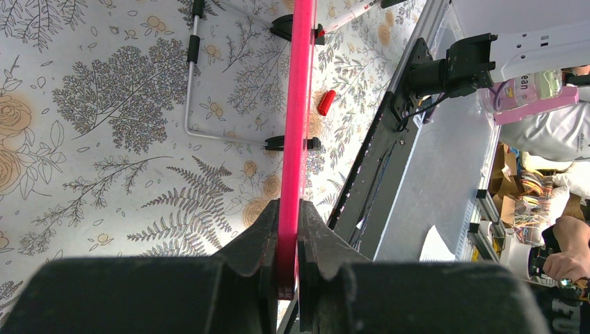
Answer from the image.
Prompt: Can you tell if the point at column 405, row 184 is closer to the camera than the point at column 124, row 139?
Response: no

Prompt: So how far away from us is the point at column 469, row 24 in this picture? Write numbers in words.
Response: seventy-eight centimetres

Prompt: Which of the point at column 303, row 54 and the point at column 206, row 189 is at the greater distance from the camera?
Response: the point at column 206, row 189

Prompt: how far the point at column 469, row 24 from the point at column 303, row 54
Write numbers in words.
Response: eighty-nine centimetres

